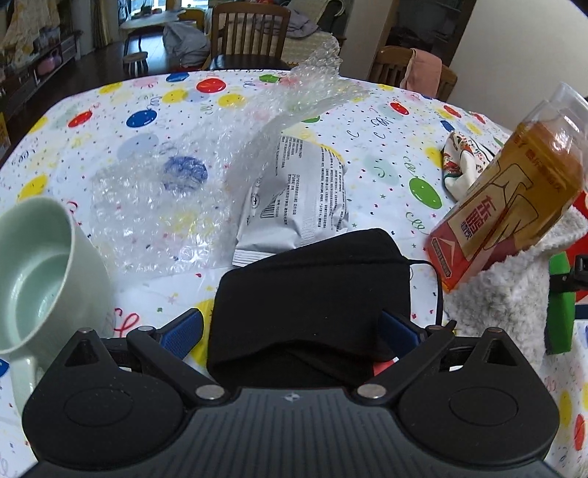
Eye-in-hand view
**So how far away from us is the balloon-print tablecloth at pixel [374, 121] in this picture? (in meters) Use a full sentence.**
From where the picture was taken, the balloon-print tablecloth at pixel [374, 121] is about 0.341 m away.

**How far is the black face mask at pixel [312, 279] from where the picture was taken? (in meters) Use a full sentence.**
Looking through the camera, the black face mask at pixel [312, 279] is about 0.152 m away.

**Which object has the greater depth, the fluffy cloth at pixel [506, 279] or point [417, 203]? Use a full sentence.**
Between point [417, 203] and the fluffy cloth at pixel [506, 279], the one that lies farther from the camera is point [417, 203].

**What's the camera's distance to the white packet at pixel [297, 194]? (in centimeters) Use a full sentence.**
The white packet at pixel [297, 194] sits 17.9 cm from the camera.

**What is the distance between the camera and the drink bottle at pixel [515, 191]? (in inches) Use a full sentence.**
The z-distance from the camera to the drink bottle at pixel [515, 191] is 4.9 in.

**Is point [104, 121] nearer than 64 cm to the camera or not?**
yes

